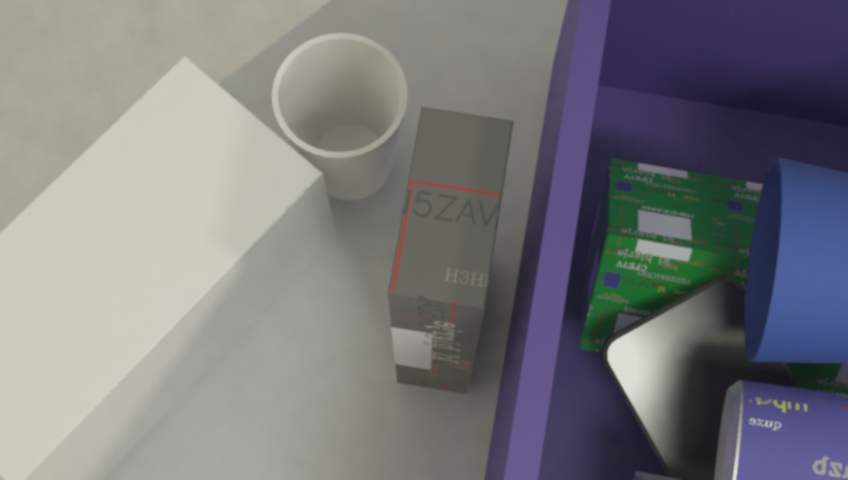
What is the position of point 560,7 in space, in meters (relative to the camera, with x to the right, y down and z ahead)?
(0.082, -0.139, 0.722)

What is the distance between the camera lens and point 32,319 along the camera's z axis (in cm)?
56.2

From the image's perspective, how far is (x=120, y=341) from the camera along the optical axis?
0.559m

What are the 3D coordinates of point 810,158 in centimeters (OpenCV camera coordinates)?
(22.1, -4.7, 68.8)

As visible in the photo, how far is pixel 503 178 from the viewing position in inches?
19.12

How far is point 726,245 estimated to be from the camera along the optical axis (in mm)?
573

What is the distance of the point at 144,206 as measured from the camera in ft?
1.899

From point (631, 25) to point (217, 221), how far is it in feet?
0.777

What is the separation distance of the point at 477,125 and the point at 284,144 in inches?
5.20

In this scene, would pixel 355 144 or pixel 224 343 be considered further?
pixel 355 144

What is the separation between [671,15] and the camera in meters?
0.611

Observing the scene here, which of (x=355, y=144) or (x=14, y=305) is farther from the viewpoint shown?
(x=355, y=144)

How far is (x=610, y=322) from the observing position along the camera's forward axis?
600 millimetres

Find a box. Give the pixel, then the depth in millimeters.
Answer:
(446,246), 477 millimeters

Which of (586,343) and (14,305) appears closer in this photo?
(14,305)

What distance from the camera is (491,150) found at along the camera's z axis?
489mm

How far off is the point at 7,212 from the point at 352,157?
40.26 inches

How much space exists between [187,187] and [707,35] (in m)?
0.276
